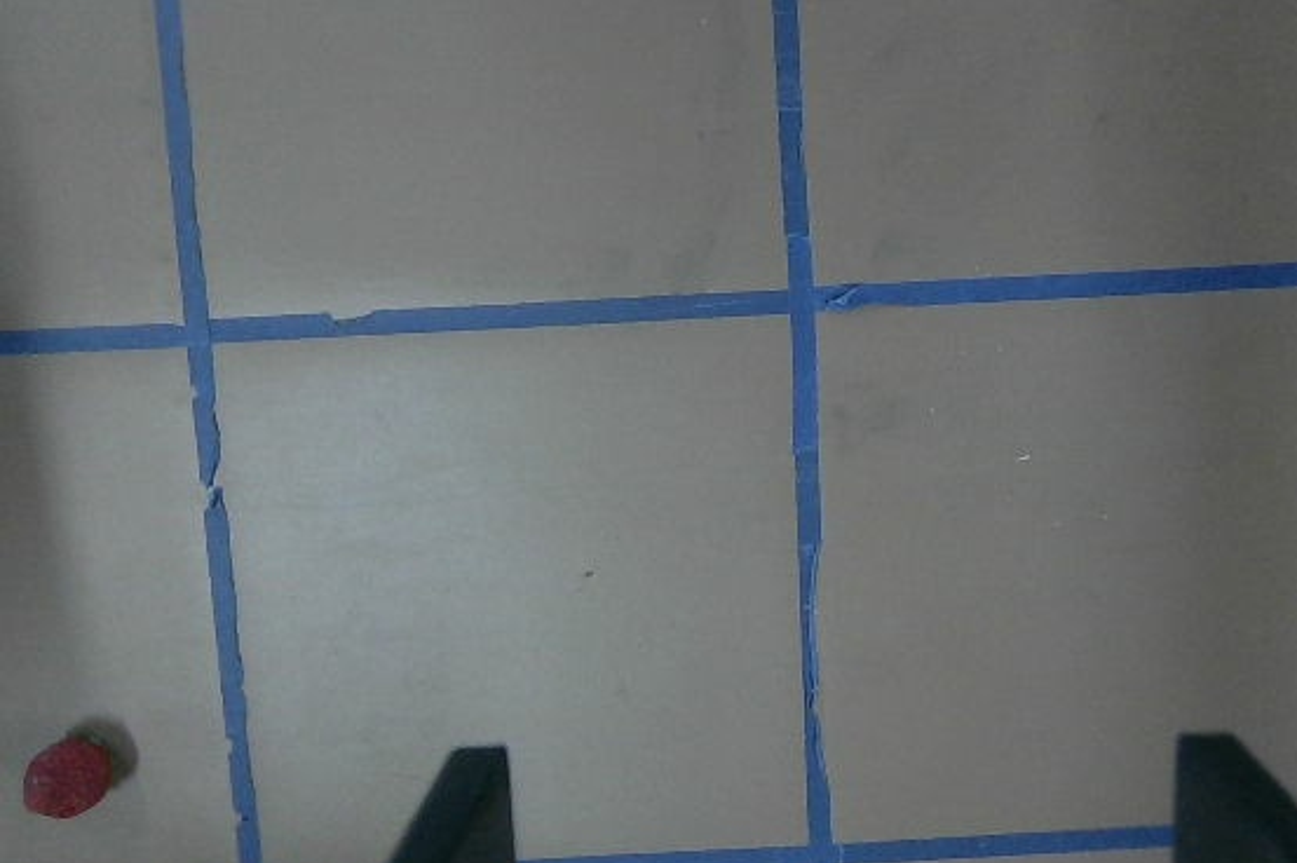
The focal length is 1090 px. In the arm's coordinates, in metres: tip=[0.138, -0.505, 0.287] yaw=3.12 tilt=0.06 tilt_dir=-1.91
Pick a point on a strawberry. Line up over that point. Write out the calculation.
Strawberry: pixel (71, 775)
Going straight down, the gripper lands at: (778, 484)
Gap right in the image ≈ -0.289 m
Gap up in the image ≈ -0.109 m
Image right, in the arm's axes = (cos(yaw), sin(yaw)) = (cos(3.12), sin(3.12)) = (-1.000, 0.022)
Image up, in the arm's axes = (-sin(yaw), cos(yaw)) = (-0.022, -1.000)
Move = gap right × image right + gap up × image up = -0.289 × (-1.000, 0.022) + (-0.109) × (-0.022, -1.000) = (0.291, 0.103) m
New position = tip + move = (0.138, -0.505) + (0.291, 0.103) = (0.429, -0.402) m
Length of the move = √(0.291² + 0.103²) = 0.309 m
Already lined up (within 0.02 m)? 0.309 ≥ 0.02, so no
